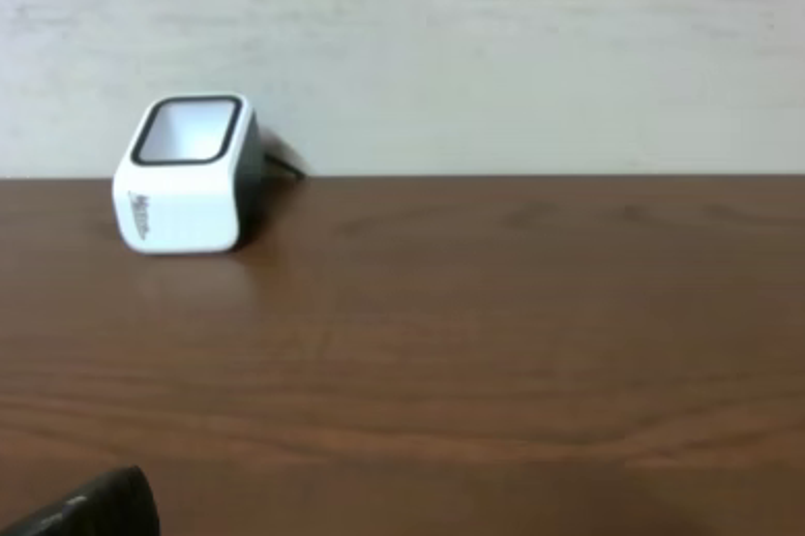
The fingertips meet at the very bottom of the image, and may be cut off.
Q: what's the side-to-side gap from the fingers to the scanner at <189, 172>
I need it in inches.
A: left: 8 inches
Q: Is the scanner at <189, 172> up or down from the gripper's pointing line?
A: down
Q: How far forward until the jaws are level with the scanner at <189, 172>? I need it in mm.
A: 382 millimeters
